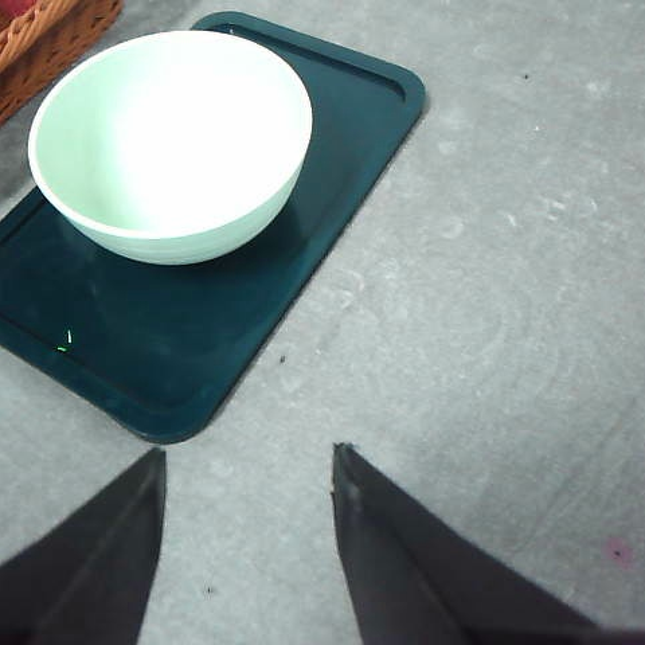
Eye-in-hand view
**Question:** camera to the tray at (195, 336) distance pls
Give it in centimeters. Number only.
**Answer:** 29.9

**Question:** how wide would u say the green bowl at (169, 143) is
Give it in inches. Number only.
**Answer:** 5.0

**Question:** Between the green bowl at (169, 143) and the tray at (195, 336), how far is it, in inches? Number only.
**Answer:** 4.5

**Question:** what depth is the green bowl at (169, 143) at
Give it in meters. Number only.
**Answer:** 0.338

